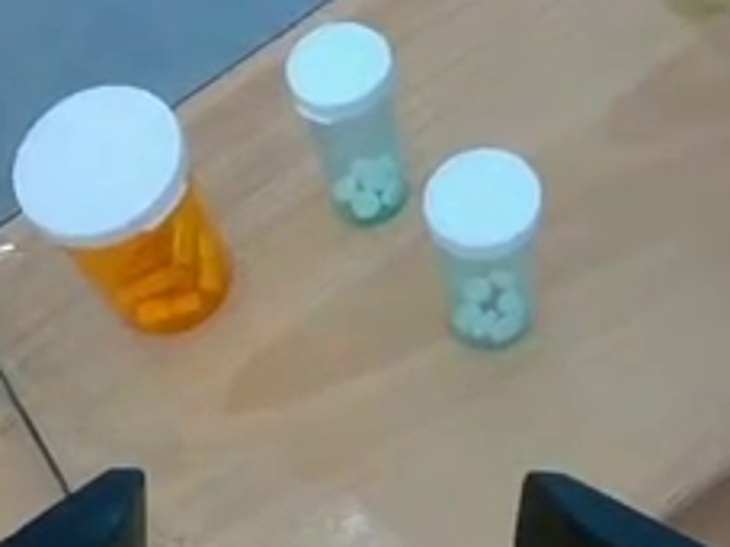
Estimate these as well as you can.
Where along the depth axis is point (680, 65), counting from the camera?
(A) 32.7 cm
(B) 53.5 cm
(A)
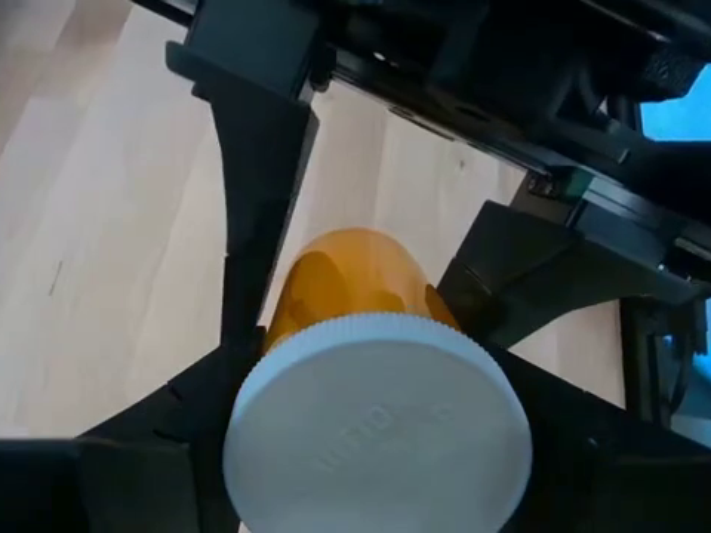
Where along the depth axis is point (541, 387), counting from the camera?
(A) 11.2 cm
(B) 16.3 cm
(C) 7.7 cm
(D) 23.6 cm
(C)
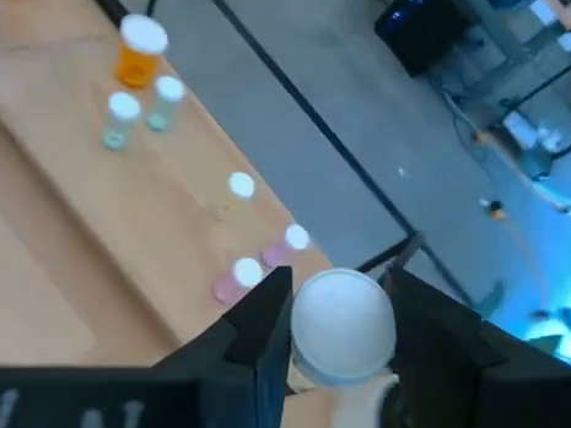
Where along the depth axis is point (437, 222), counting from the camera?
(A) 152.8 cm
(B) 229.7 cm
(B)
